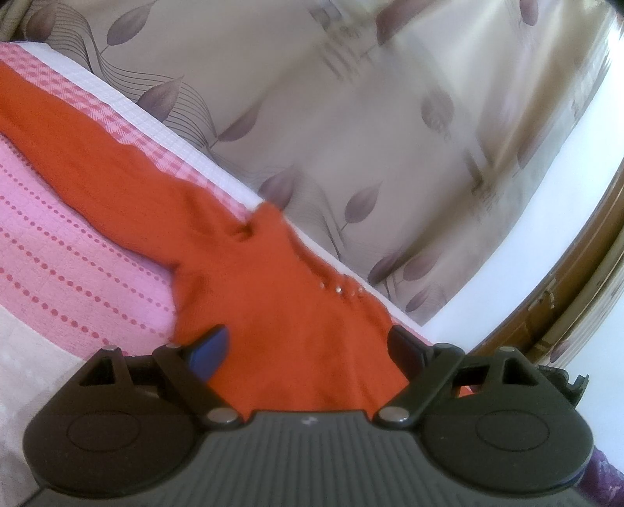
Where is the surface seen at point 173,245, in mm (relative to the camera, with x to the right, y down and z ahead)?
(-90, -8, 180)

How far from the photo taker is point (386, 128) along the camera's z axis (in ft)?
1.441

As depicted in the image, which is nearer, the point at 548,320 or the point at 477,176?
the point at 477,176

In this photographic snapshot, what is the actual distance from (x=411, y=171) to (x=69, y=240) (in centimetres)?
51.2

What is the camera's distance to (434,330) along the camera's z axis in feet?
2.573

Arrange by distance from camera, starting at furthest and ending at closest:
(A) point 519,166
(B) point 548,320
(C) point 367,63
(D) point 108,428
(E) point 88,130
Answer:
(B) point 548,320 → (A) point 519,166 → (C) point 367,63 → (E) point 88,130 → (D) point 108,428

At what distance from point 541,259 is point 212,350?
1.058 metres

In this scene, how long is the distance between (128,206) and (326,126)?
1.118 feet

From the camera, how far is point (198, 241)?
0.207 m

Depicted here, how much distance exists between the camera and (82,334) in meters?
0.094

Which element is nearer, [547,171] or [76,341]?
[76,341]

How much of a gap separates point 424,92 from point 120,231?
1.606 ft

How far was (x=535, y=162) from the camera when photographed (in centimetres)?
51.0

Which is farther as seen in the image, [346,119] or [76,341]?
[346,119]

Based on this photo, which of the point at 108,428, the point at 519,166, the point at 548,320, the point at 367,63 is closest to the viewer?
the point at 108,428

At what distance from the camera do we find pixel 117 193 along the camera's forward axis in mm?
165

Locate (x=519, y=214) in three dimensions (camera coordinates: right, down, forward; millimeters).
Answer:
(542, -108, 595)

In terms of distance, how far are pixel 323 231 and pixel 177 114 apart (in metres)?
0.319

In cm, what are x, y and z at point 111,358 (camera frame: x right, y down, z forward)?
(-6.5, 3.3, 7.6)

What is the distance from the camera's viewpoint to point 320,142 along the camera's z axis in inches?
17.08

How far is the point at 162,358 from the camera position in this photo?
0.274 ft

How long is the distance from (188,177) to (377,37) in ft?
1.174

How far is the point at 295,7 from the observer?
0.310 m
